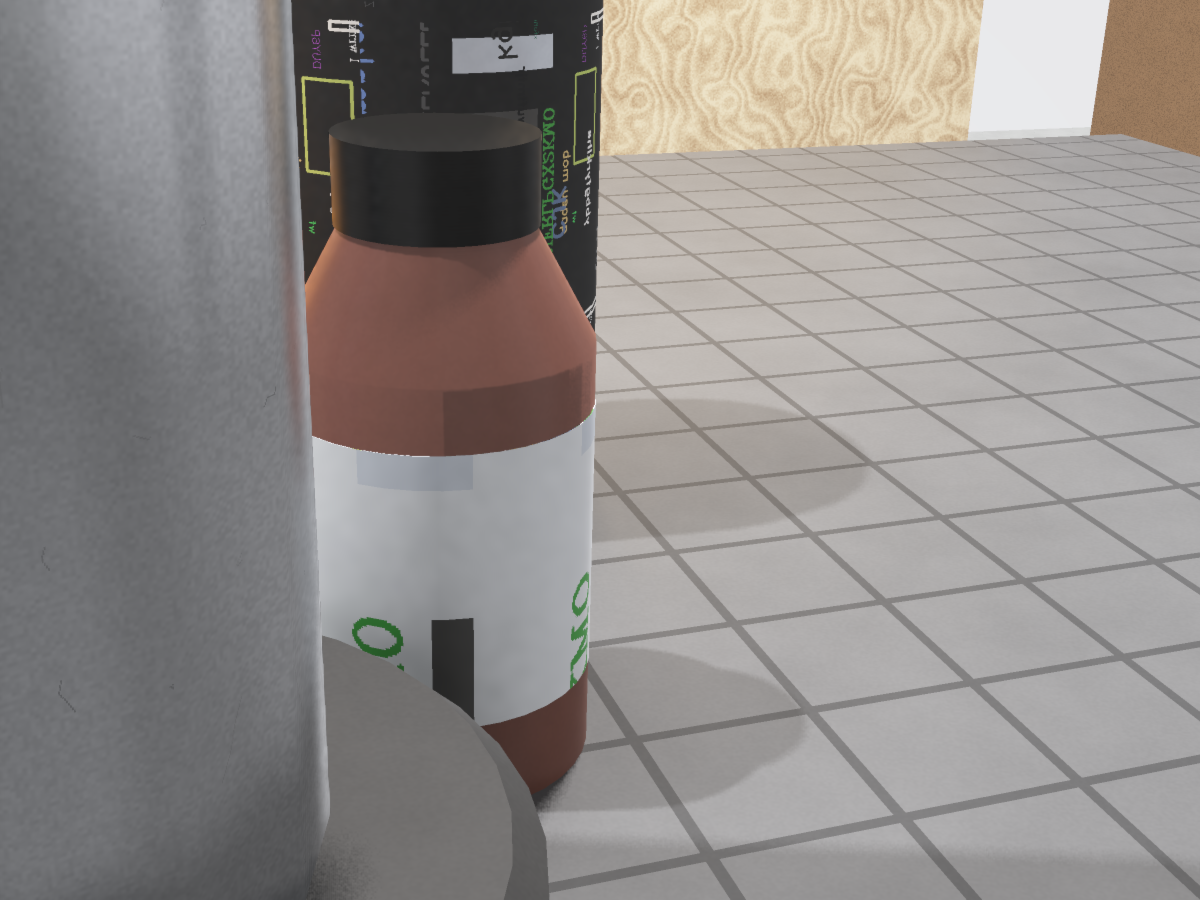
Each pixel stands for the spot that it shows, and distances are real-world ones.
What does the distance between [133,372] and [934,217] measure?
52.2 cm

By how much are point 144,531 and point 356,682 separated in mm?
77

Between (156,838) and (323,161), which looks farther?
(323,161)

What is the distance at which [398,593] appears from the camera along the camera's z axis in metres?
0.216

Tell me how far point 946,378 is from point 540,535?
232mm

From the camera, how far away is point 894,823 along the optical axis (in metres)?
0.231

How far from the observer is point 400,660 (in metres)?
0.220

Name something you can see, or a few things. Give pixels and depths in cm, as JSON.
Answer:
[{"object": "bottle", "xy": [455, 427], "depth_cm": 20.7}]

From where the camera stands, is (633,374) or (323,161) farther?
(633,374)

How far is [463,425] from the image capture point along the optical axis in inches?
8.15

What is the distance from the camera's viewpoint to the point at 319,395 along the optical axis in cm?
21.0

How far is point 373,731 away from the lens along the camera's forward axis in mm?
187

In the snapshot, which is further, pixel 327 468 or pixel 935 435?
pixel 935 435

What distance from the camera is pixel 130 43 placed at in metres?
0.112

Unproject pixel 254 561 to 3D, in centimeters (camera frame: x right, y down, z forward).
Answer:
(-3.1, 1.0, 13.8)

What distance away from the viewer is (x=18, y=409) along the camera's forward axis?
0.378 ft

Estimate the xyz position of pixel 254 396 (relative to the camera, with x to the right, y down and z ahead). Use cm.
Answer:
(-3.0, -0.5, 13.4)

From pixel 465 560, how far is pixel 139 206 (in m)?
0.106
